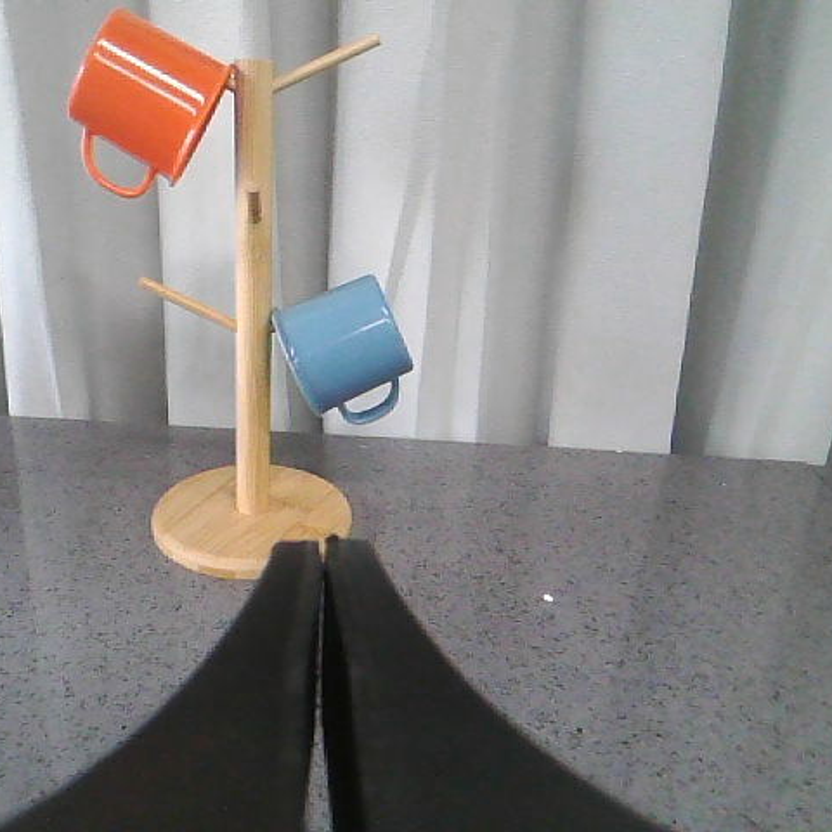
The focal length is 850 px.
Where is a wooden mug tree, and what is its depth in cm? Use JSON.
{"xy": [217, 524], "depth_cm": 54.2}
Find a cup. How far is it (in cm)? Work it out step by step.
Location: (144, 94)
Endpoints: (77, 79), (197, 142)
Apparent size = √((197 - 77)² + (142 - 79)²) = 136 px
Physical size ≈ 6.7 cm
Depth = focal length × physical size / apparent size = 850 × 6.7 / 136 = 41.9 cm
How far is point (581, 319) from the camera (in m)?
0.650
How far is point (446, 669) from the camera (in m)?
0.082
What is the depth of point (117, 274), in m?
0.697
